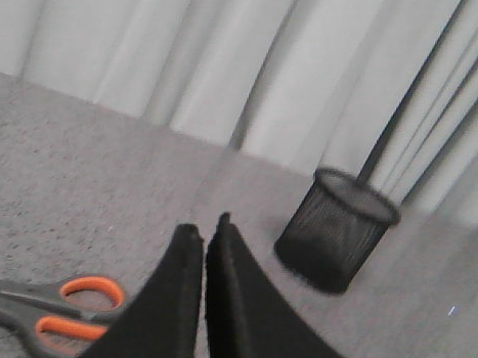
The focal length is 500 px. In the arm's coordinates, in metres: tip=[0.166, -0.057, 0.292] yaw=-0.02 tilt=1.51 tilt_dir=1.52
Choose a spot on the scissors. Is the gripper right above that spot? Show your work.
Scissors: at (38, 310)
Going straight down, the gripper lands: below the image
Gap right in the image ≈ -0.026 m
Gap up in the image ≈ 0.144 m
Image right, in the arm's axes = (cos(yaw), sin(yaw)) = (cos(-0.02), sin(-0.02)) = (1.000, -0.020)
Image up, in the arm's axes = (-sin(yaw), cos(yaw)) = (0.020, 1.000)
Move = gap right × image right + gap up × image up = -0.026 × (1.000, -0.020) + 0.144 × (0.020, 1.000) = (-0.023, 0.145) m
Goal = tip + move = (0.166, -0.057) + (-0.023, 0.145) = (0.143, 0.088) m
Distance to move = √((-0.023)² + 0.145²) = 0.147 m
Lined up (within 0.02 m)? 0.147 ≥ 0.02, so no
